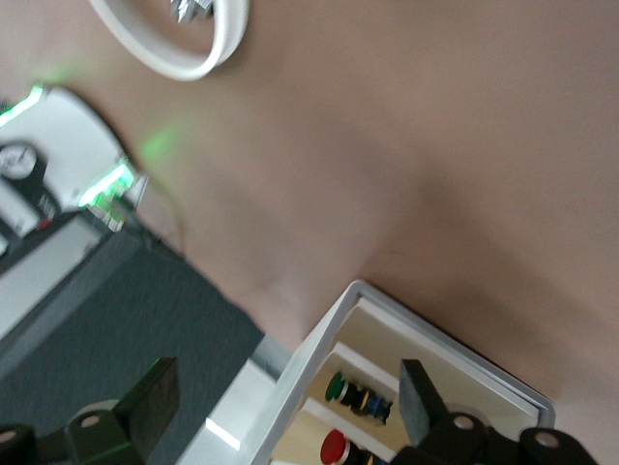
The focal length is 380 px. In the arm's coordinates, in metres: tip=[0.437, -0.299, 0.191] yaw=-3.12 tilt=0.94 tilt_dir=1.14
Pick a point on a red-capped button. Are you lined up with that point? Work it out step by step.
Red-capped button: at (334, 445)
Spot straight below the gripper: (437, 134)
Error right in the image ≈ 0.016 m (measured in the arm's xy plane; from this camera angle, the point appears left of the landing spot)
Error up in the image ≈ -0.285 m
Image right, in the arm's axes = (cos(yaw), sin(yaw)) = (cos(-3.12), sin(-3.12)) = (-1.000, -0.022)
Image up, in the arm's axes = (-sin(yaw), cos(yaw)) = (0.022, -1.000)
Move = error right * image right + error up * image up = 0.016 * (-1.000, -0.022) + (-0.285) * (0.022, -1.000) = (-0.022, 0.285) m
New position = tip + move = (0.437, -0.299) + (-0.022, 0.285) = (0.415, -0.014) m
Length of the move = sqrt((-0.022)^2 + 0.285^2) = 0.286 m
Lined up (within 0.02 m)? 0.286 >= 0.02, so no
